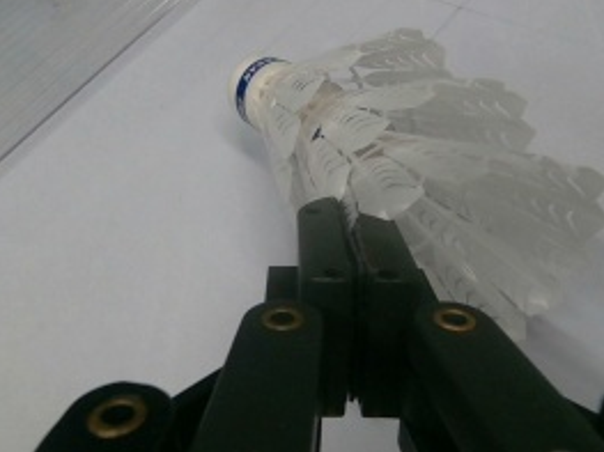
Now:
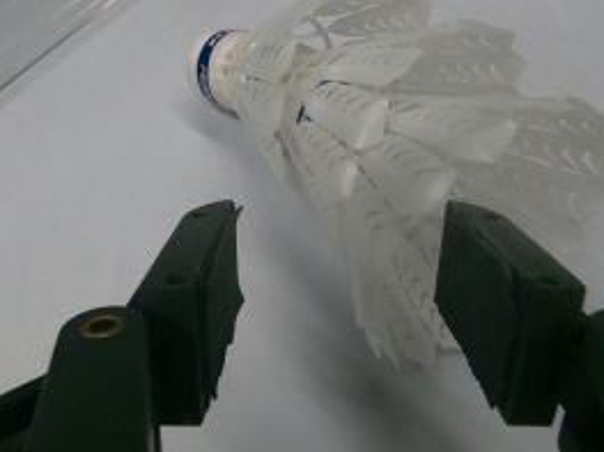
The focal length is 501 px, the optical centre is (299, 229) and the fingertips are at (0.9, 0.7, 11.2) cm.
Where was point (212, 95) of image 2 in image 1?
[246, 115]
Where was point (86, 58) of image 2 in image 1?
[141, 69]
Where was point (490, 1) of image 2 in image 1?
[522, 5]
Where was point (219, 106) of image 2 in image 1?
[251, 125]
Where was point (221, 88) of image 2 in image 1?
[254, 109]
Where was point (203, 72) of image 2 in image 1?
[241, 94]
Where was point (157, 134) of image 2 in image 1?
[200, 146]
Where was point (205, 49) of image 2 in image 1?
[246, 73]
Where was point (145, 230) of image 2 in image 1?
[191, 233]
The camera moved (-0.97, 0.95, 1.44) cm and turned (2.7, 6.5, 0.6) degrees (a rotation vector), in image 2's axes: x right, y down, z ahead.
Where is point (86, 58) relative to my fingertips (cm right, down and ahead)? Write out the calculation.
Same point in image 1: (141, 69)
Lens distortion: small
Without the rotation = (141, 69) rotated by (-2.7, -6.5, -0.6) degrees = (77, 90)
Disparity in y = 90 - 58 = 32 px
Pixels from centre = 90 - 229 = -139 px
Depth = (focal length * move down - pixels from centre * move ahead) / disparity = (501 * 0.95 - (-139) * 1.44) / 32 = (475.95 - (-200.16)) / 32 = 676.11 / 32 = 21.1 cm
Right of the camera ≈ -9.1 cm
Down from the camera ≈ -7.3 cm
Offset = (right, down, depth) - fingertips = (-9.1, -7.3, 21.1) - (0.9, 0.7, 11.2) = (-10.0, -8.0, 9.9) cm
Between the fingers? no
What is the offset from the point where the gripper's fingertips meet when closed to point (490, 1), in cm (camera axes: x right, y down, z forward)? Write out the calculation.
Same point in image 1: (522, 5)
Lens distortion: small
Without the rotation = (522, 5) rotated by (-2.7, -6.5, -0.6) degrees = (451, 39)
Disparity in x = 451 - 490 = -39 px
Pixels from centre = 451 - 299 = 152 px
Depth = (focal length * move right - pixels from centre * move ahead) / disparity = (501 * (-0.97) - 152 * 1.44) / (-39) = (-485.97 - 218.88) / (-39) = -704.85 / (-39) = 18.1 cm
Right of the camera = (x - centre x) * depth / focal length = (490 - 299) * 18.1 / 501 = 6.9 cm
Down from the camera = (y - centre y) * depth / focal length = (1 - 229) * 18.1 / 501 = -8.2 cm
Offset = (right, down, depth) - fingertips = (6.9, -8.2, 18.1) - (0.9, 0.7, 11.2) = (6.0, -8.9, 6.9) cm
Between the fingers? no
